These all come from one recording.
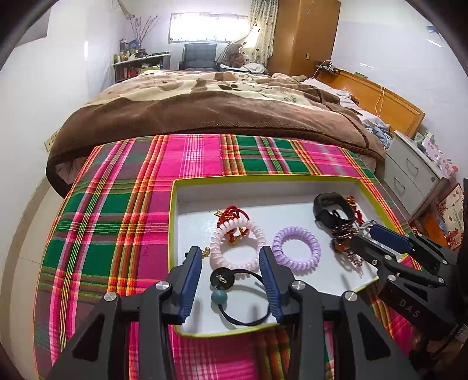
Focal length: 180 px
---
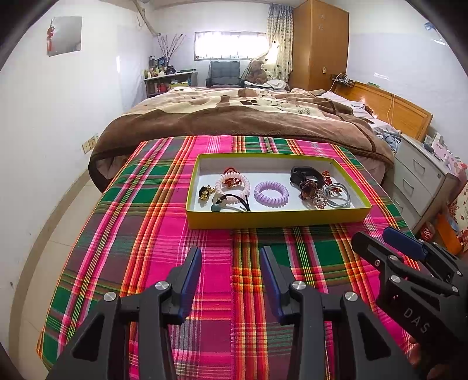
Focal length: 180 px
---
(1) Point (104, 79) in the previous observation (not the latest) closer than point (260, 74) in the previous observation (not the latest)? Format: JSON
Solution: {"answer": true}
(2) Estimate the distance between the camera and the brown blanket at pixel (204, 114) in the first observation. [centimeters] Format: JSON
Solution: {"answer_cm": 57.4}
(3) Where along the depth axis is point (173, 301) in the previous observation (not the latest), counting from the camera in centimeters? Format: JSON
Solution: {"answer_cm": 7.1}
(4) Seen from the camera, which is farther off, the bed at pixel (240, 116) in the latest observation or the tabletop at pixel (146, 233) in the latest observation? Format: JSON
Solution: {"answer": "bed"}
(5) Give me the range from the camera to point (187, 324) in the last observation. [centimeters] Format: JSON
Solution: {"answer_cm": 14.2}
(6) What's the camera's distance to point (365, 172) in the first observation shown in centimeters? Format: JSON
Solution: {"answer_cm": 32.5}
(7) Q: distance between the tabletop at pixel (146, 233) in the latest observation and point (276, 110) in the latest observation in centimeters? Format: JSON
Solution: {"answer_cm": 100.5}
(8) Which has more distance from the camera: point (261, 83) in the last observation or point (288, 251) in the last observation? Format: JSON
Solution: {"answer": "point (261, 83) in the last observation"}
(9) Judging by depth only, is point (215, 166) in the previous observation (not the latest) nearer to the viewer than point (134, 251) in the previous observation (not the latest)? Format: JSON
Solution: {"answer": false}
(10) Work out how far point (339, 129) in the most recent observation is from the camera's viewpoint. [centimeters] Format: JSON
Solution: {"answer_cm": 77.2}
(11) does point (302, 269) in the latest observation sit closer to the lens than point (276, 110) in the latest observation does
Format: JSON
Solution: {"answer": true}
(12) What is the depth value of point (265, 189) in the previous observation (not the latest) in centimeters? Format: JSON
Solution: {"answer_cm": 21.6}
